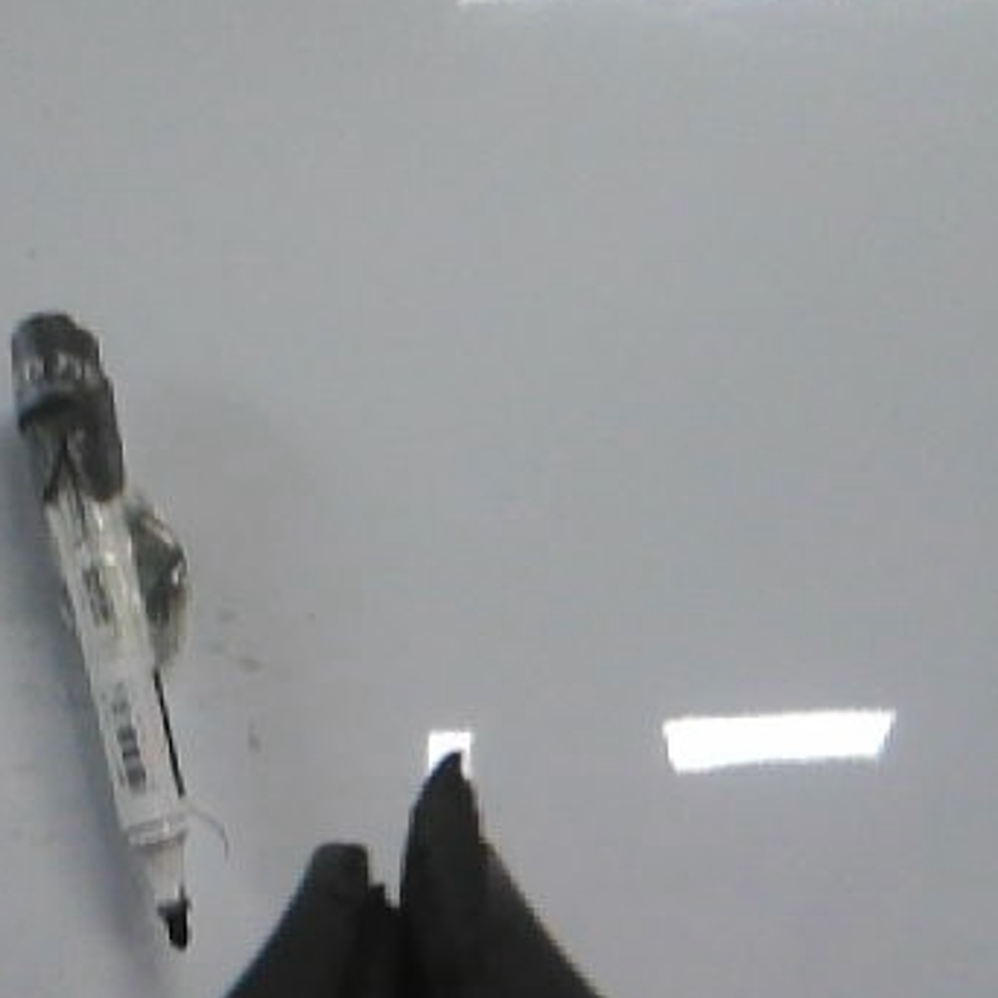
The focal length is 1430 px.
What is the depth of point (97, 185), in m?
0.353
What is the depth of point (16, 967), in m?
0.324
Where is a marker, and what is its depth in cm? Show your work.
Position in the image: (62, 389)
Endpoints: (48, 313), (153, 896)
Size in the image = √((153 - 48)² + (896 - 313)²) = 592 px
Real size ≈ 13.0 cm
Depth = focal length × real size / size in the image = 1430 × 13.0 / 592 = 31.4 cm
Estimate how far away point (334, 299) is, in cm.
35.1
